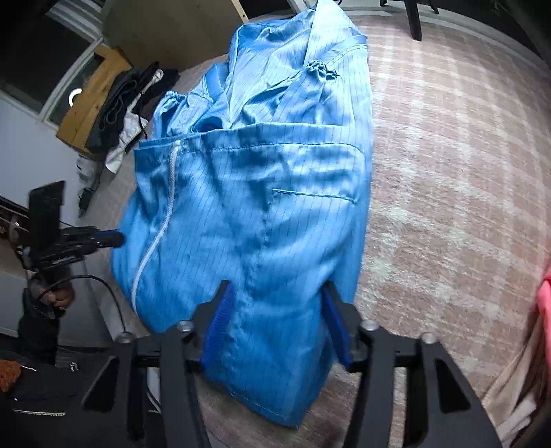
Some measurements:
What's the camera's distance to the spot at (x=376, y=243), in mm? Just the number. 138
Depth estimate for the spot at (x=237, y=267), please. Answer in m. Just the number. 0.13
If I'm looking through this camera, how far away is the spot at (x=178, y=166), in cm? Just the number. 16
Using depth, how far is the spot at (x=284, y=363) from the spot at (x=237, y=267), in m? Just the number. 0.06
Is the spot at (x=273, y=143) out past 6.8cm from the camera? Yes
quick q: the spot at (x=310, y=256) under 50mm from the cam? No
